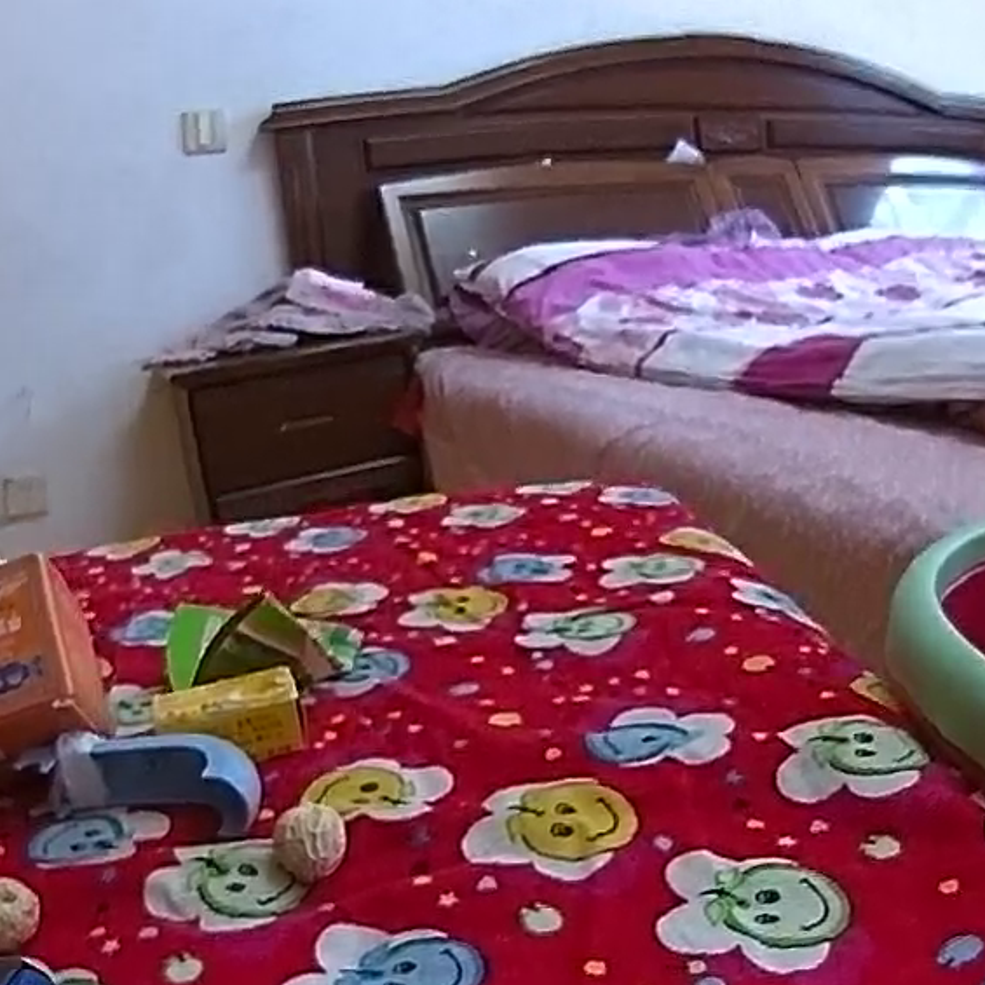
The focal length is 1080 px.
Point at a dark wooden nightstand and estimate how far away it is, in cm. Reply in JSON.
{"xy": [293, 426], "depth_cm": 180.7}
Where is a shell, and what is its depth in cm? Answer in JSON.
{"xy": [312, 835], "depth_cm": 22.8}
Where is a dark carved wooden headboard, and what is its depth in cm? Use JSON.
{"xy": [740, 96], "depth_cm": 224.8}
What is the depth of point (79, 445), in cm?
197.1
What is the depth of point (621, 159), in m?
2.18
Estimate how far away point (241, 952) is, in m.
0.21
